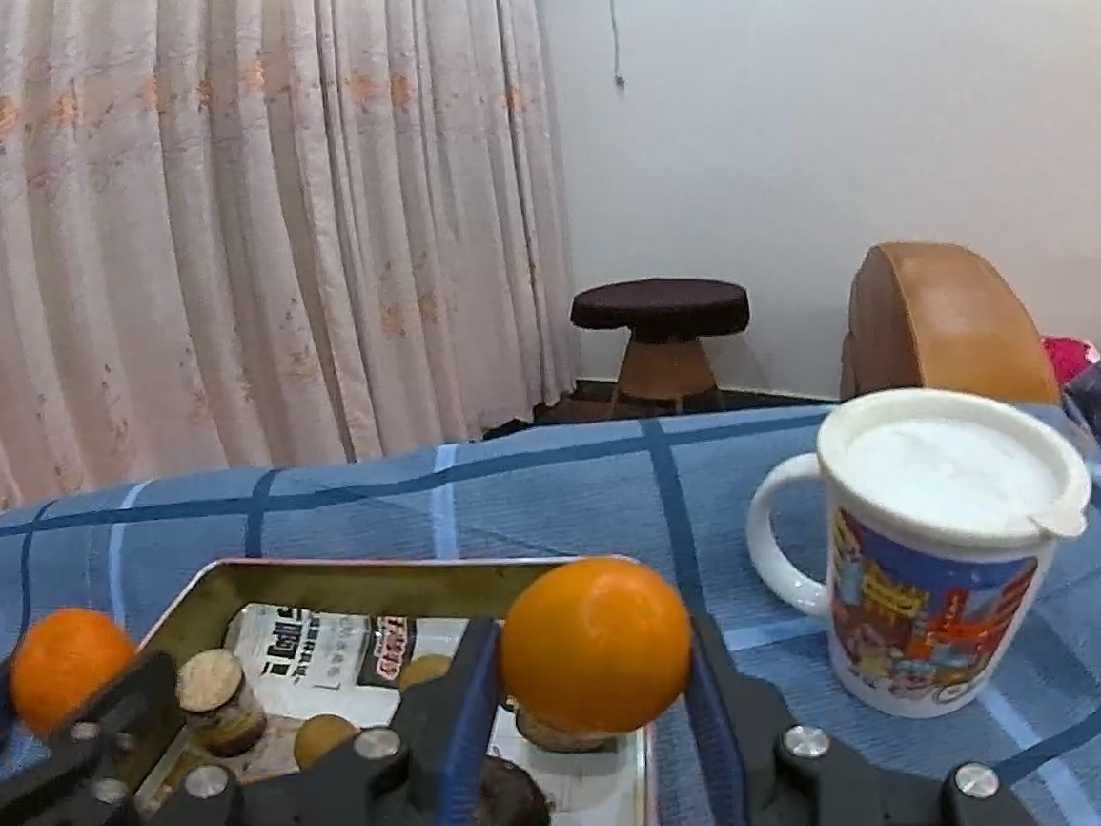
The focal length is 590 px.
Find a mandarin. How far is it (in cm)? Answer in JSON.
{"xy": [596, 635], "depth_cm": 10.0}
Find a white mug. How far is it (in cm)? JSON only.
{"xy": [956, 498], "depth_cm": 14.8}
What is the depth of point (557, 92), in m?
2.067
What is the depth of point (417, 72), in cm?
141.7
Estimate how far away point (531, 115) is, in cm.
194.6
